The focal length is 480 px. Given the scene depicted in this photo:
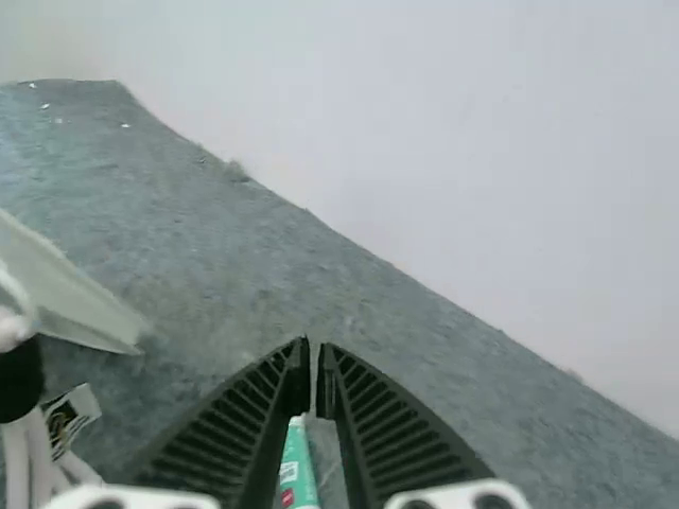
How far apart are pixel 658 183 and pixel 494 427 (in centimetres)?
25.0

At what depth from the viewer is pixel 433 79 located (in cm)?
45.8

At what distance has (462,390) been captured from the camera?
45.2 cm

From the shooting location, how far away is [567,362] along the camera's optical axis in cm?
52.8

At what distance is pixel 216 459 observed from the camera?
3.36 inches

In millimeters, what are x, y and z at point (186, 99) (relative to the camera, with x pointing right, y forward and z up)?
(-216, 637, 208)

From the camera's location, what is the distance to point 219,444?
8.8 cm

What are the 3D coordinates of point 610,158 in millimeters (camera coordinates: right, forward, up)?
(222, 408, 82)

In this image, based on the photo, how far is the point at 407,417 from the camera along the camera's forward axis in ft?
0.32

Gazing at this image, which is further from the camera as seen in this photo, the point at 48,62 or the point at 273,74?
the point at 48,62

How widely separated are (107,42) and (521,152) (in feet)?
1.93

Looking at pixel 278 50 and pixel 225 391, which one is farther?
pixel 278 50

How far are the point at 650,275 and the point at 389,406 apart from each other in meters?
0.43

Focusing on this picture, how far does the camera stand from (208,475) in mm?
82

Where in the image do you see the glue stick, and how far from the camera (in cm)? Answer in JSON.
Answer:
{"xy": [292, 467], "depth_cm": 30.9}

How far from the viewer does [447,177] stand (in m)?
0.50

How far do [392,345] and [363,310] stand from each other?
4.8cm

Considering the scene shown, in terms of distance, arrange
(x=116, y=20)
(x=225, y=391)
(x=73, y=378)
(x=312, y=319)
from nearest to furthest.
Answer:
(x=225, y=391)
(x=73, y=378)
(x=312, y=319)
(x=116, y=20)
